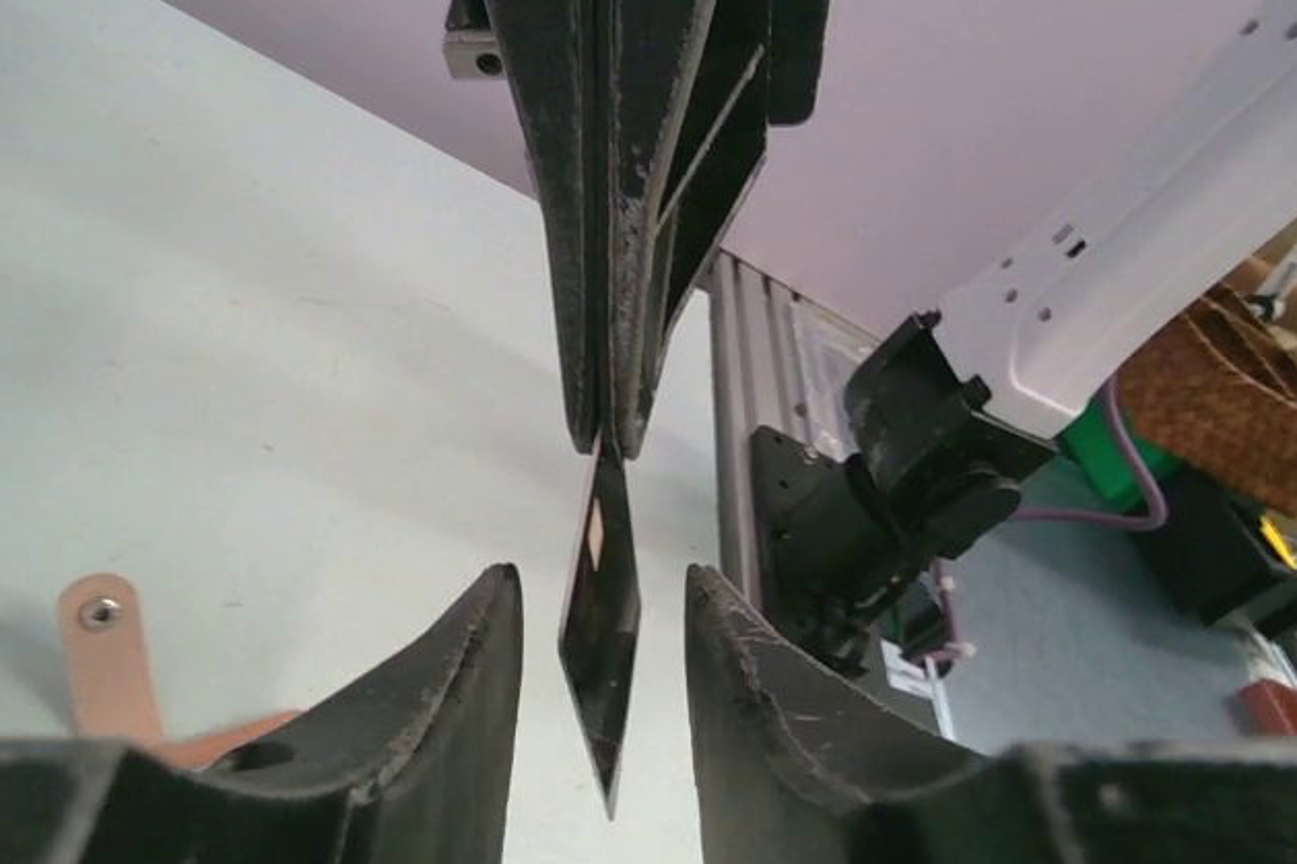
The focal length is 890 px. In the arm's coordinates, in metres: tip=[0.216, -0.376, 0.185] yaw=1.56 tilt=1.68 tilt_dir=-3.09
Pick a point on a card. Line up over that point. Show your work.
Card: pixel (607, 607)
Where the gripper would land: (601, 580)
Gap right in the image: about -0.003 m
Gap up in the image: about -0.012 m
Image right, in the arm's axes = (cos(yaw), sin(yaw)) = (cos(1.56), sin(1.56)) = (0.011, 1.000)
Image up, in the arm's axes = (-sin(yaw), cos(yaw)) = (-1.000, 0.011)
Move = gap right * image right + gap up * image up = -0.003 * (0.011, 1.000) + (-0.012) * (-1.000, 0.011) = (0.012, -0.003) m
Goal = tip + move = (0.216, -0.376) + (0.012, -0.003) = (0.228, -0.379) m
Distance to move = sqrt(0.012^2 + (-0.003)^2) = 0.012 m
Lined up before the move (within 0.02 m)? 0.012 < 0.02, so yes
